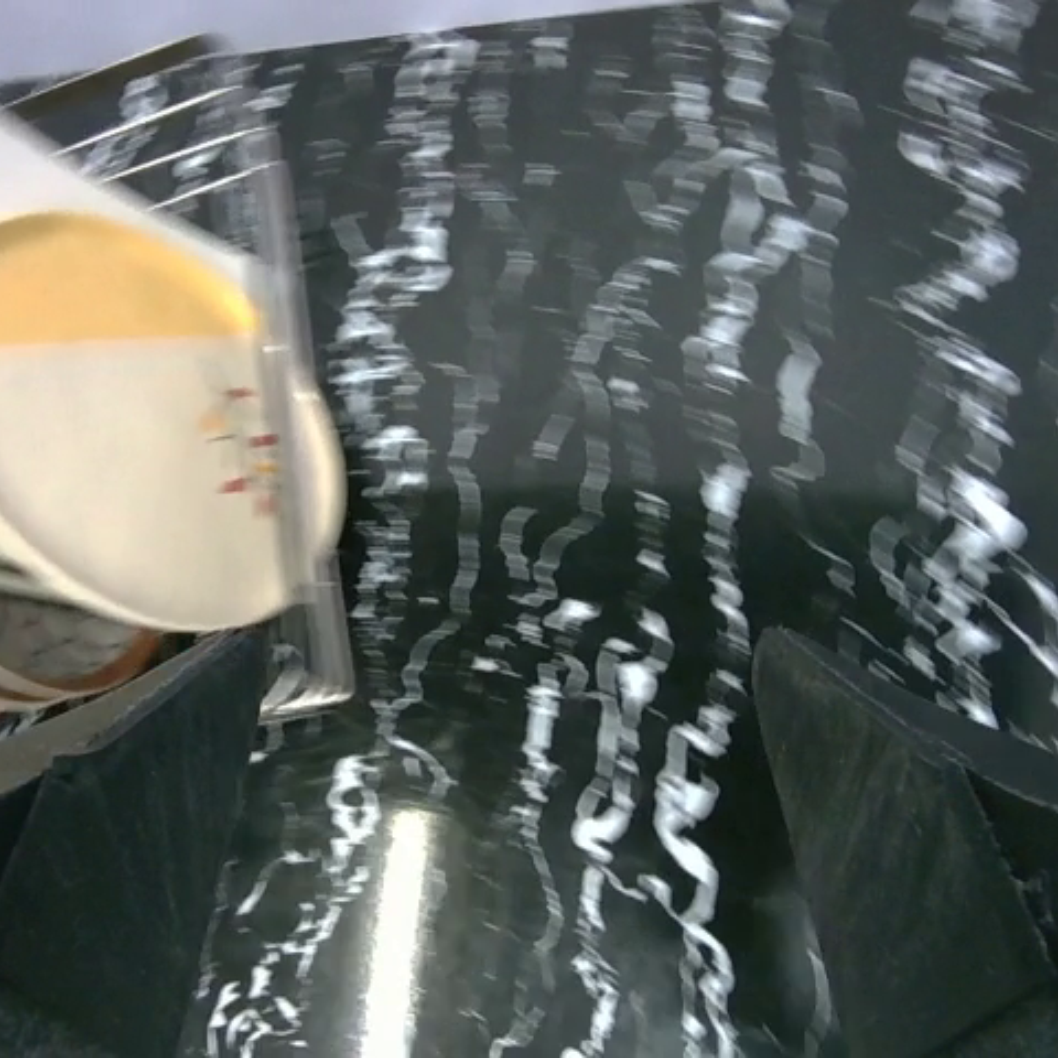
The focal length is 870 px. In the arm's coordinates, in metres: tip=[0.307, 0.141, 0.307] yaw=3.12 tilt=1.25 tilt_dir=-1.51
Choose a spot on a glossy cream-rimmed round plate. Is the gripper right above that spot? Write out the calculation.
Glossy cream-rimmed round plate: at (78, 364)
Spot straight below the gripper: (663, 788)
Error right in the picture: about -0.229 m
Error up in the picture: about 0.174 m
Picture right, in the arm's axes = (cos(yaw), sin(yaw)) = (cos(3.12), sin(3.12)) = (-1.000, 0.022)
Picture up, in the arm's axes = (-sin(yaw), cos(yaw)) = (-0.022, -1.000)
Move = error right * picture right + error up * picture up = -0.229 * (-1.000, 0.022) + 0.174 * (-0.022, -1.000) = (0.225, -0.179) m
New position = tip + move = (0.307, 0.141) + (0.225, -0.179) = (0.532, -0.038) m
Length of the move = sqrt(0.225^2 + (-0.179)^2) = 0.288 m
Lined up (within 0.02 m)? 0.288 >= 0.02, so no
